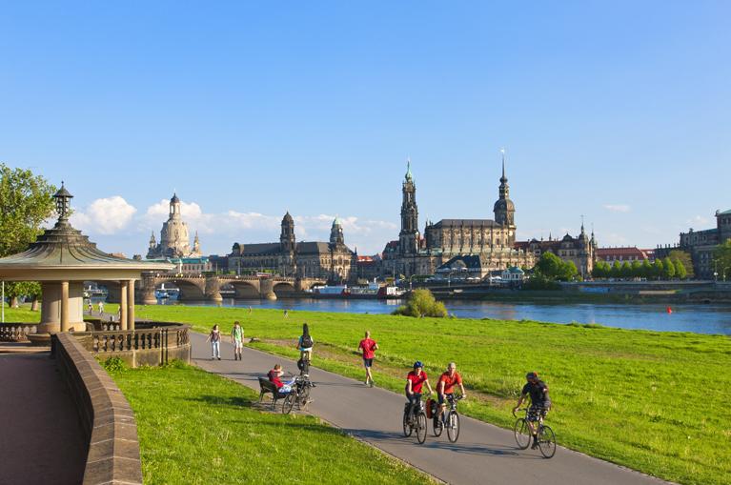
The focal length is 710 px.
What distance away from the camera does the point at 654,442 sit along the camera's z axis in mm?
16828

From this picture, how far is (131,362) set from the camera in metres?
22.8

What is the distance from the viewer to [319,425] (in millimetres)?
16406

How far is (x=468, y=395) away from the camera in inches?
923

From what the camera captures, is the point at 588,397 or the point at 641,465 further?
the point at 588,397

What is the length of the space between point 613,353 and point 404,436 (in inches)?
1063

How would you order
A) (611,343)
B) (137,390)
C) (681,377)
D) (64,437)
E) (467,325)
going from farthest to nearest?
(467,325)
(611,343)
(681,377)
(137,390)
(64,437)

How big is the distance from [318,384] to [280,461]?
10565mm

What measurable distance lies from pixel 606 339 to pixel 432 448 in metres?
37.0

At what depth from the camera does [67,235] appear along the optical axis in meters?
27.2

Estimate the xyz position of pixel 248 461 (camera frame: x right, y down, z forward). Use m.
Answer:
(-2.02, 3.78, 12.23)

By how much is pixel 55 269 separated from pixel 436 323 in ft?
145

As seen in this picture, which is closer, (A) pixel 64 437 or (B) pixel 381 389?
(A) pixel 64 437

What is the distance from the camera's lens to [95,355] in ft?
70.5

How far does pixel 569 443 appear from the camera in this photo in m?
15.8

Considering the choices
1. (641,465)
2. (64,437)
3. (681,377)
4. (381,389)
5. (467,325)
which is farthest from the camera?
(467,325)

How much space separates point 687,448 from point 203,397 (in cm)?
1196

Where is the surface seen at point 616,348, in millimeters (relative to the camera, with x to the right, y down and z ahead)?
(15088, 6368, 42625)

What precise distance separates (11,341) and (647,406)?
24.6 meters

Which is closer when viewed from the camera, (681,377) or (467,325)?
(681,377)

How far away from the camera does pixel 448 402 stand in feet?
51.8

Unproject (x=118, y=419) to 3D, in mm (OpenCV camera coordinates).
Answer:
(-2998, 2153, 8602)

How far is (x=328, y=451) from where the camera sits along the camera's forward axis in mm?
13797
